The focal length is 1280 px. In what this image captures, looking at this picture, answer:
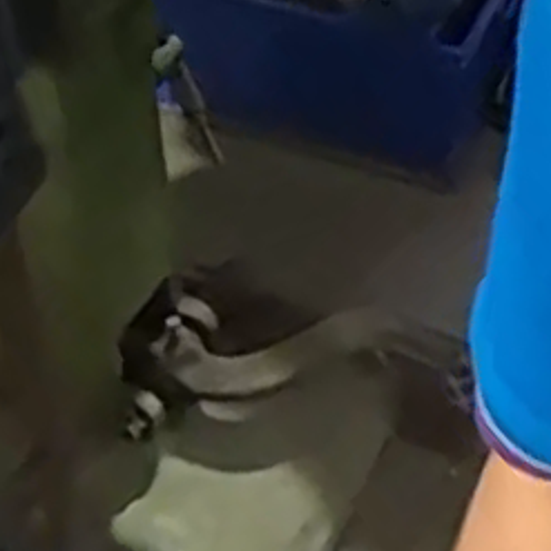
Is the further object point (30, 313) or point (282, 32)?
point (282, 32)

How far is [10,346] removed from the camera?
1.34 meters

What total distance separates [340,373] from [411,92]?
469 millimetres

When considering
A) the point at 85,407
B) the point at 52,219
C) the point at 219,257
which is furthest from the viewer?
the point at 219,257

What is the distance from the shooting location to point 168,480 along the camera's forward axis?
1550mm

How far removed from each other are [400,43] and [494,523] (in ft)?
4.68

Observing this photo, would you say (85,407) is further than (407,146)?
No

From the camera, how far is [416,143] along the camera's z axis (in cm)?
180.9

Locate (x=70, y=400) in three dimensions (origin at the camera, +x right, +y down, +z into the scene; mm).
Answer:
(-232, 140, 1468)

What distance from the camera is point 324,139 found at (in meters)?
1.76

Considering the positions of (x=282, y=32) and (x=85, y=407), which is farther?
(x=282, y=32)

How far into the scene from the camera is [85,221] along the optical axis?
54.24 inches

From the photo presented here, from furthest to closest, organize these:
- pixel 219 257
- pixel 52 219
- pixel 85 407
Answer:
pixel 219 257
pixel 85 407
pixel 52 219

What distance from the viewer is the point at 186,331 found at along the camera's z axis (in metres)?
1.59

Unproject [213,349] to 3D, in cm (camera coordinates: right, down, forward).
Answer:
(-7.9, 9.3, 164.9)

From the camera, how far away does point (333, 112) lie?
1.76 metres

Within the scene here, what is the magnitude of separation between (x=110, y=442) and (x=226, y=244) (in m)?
0.29

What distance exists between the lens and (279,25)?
1.75 metres

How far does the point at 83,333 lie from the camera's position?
4.768ft

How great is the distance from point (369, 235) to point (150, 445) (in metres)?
0.43

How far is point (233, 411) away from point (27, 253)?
400mm

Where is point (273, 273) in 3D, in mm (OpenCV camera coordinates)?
(-3, -4, 1693)

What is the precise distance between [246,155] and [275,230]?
0.356 ft
